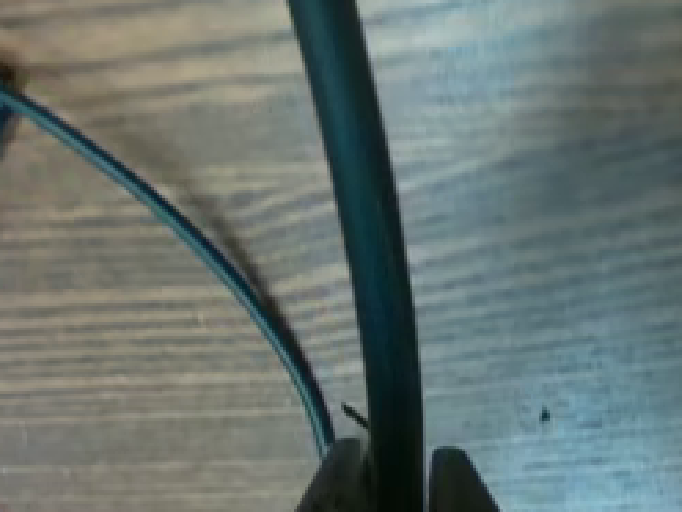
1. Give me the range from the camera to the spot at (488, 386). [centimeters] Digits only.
17.9
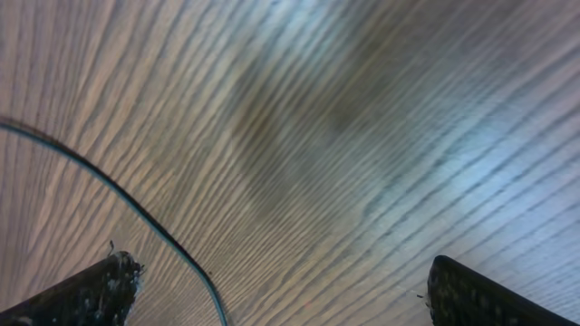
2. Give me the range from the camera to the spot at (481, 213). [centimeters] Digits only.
15.3
